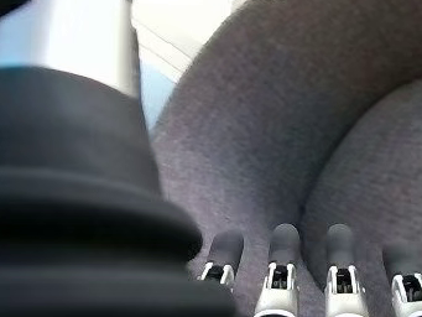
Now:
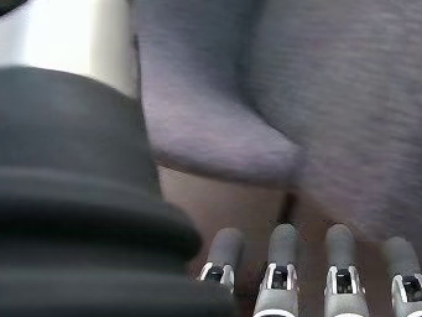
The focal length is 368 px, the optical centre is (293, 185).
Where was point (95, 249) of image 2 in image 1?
on the gripper
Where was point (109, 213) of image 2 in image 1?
on the gripper
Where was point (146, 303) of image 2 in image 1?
on the gripper
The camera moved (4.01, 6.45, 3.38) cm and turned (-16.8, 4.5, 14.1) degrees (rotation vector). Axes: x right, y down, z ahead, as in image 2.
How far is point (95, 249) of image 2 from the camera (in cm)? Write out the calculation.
Match in image 1: it moves with the camera, so can't triangulate
Estimated depth ≈ 5.4 cm
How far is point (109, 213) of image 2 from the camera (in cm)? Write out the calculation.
Match in image 1: it moves with the camera, so can't triangulate
Estimated depth ≈ 5.3 cm
